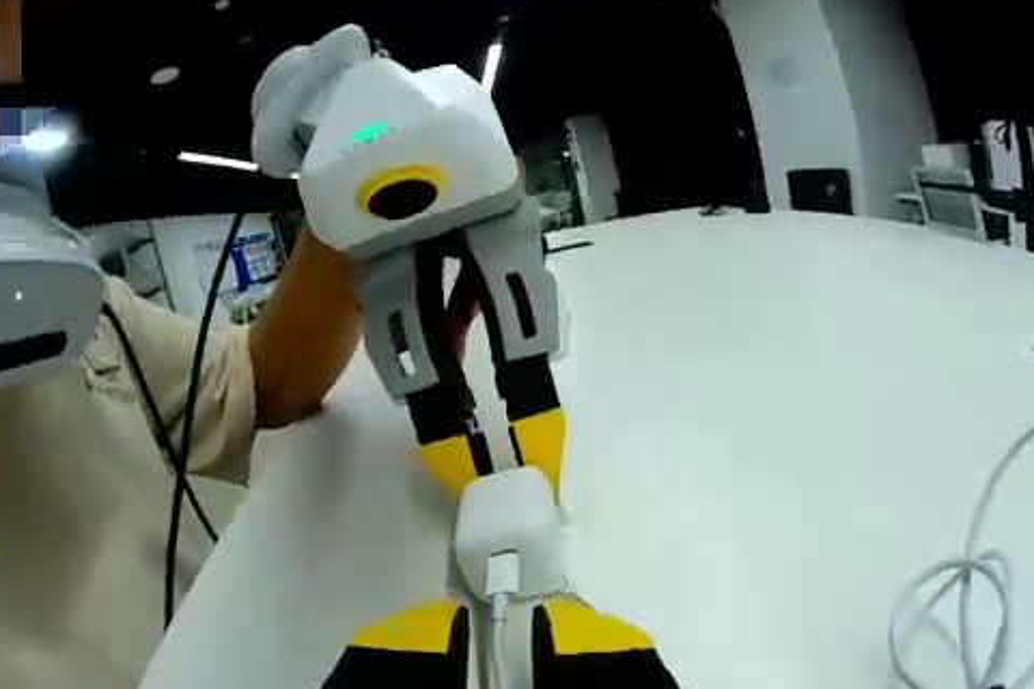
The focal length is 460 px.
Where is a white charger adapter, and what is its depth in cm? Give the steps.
Position in the image: (507, 511)
Edge pixels: (455, 532), (563, 532)
Apparent size = 563 - 455 = 108 px
Actual size ~ 3.7 cm
Distance from the camera = focal length * actual size / apparent size = 460 * 3.7 / 108 = 15.8 cm
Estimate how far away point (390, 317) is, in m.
0.191
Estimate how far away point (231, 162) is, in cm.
404.5
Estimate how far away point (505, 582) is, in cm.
13.1
